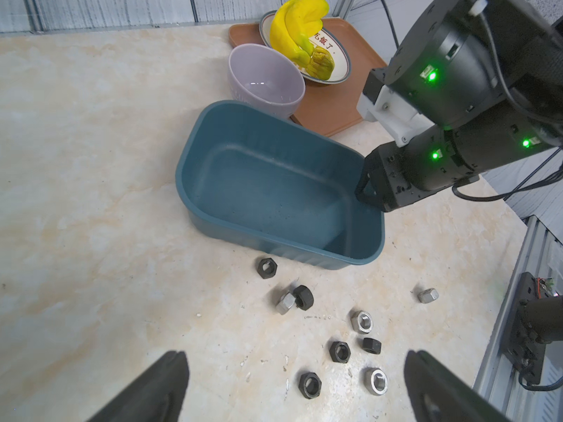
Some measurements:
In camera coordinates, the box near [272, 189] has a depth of 33.2 centimeters.
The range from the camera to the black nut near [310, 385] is 24.0 centimeters.
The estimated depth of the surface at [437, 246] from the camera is 40.2 centimeters.
